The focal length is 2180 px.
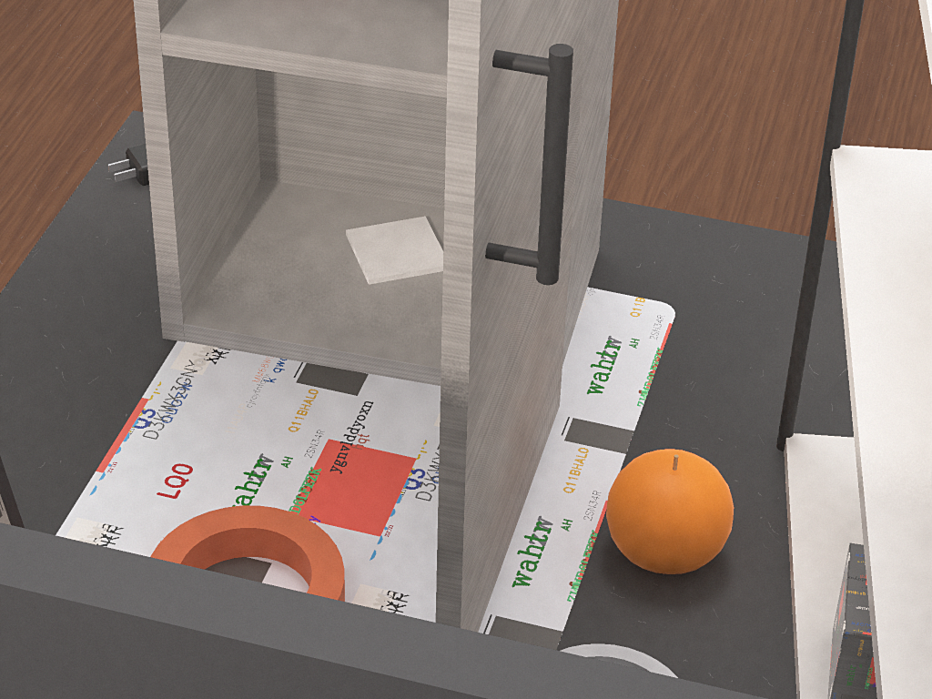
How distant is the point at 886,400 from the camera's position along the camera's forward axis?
1049 millimetres

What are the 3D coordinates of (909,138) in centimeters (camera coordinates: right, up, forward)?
(56.6, 26.9, 277.6)

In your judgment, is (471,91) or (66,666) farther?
(471,91)

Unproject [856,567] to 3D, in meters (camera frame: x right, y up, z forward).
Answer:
(0.209, -0.117, 1.168)

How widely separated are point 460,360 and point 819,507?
344mm

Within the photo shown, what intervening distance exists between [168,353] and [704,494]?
383 millimetres

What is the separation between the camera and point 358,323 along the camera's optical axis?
1.419 metres

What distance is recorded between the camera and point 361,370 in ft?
4.608

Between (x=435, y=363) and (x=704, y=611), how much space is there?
252 millimetres

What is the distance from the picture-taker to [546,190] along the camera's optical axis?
3.290 feet

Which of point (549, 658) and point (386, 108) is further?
point (386, 108)

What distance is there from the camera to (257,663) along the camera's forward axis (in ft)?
1.771

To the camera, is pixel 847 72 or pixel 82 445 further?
pixel 82 445

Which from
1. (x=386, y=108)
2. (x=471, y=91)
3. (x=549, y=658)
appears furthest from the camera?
(x=386, y=108)

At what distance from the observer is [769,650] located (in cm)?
123.1

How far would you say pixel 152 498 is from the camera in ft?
4.305

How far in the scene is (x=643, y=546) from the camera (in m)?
1.239

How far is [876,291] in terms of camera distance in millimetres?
1114

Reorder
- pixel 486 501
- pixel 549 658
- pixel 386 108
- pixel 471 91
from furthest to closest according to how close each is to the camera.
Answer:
pixel 386 108 → pixel 486 501 → pixel 471 91 → pixel 549 658

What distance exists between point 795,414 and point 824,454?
3.0cm

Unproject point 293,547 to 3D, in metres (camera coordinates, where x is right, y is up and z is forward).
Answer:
(-0.100, -0.114, 1.257)

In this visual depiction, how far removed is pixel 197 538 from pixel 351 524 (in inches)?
3.84

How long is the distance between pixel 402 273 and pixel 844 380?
299mm
